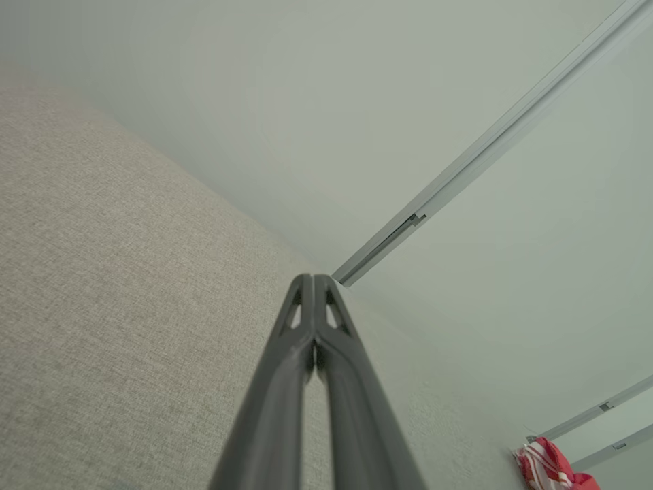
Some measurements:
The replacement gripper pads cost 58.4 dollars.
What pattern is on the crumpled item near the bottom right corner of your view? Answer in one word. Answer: Stripes
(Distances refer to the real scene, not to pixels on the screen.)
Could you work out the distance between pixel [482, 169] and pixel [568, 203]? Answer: 24 cm
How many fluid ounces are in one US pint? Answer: 16 fluid ounces
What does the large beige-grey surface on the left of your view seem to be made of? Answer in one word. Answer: Fabric
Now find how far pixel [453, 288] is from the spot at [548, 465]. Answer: 49 cm
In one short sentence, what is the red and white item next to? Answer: The red and white item is next to the pale wall panel with grey strips.
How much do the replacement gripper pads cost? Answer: 58.4 dollars
